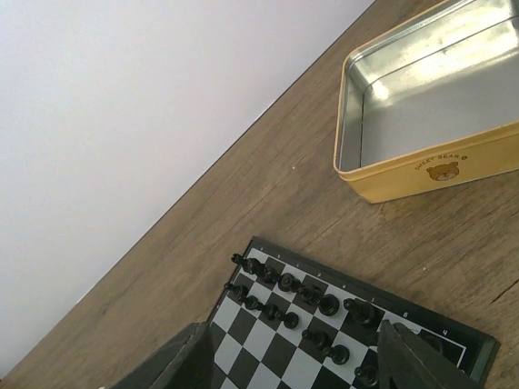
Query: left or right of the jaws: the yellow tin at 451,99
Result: Right, as far as I can tell.
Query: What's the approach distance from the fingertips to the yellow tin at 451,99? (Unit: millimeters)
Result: Still 320 millimeters.
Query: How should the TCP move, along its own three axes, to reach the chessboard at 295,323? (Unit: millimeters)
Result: Move 2 millimeters right, 158 millimeters down and 187 millimeters forward.
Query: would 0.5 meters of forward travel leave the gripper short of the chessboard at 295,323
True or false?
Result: false
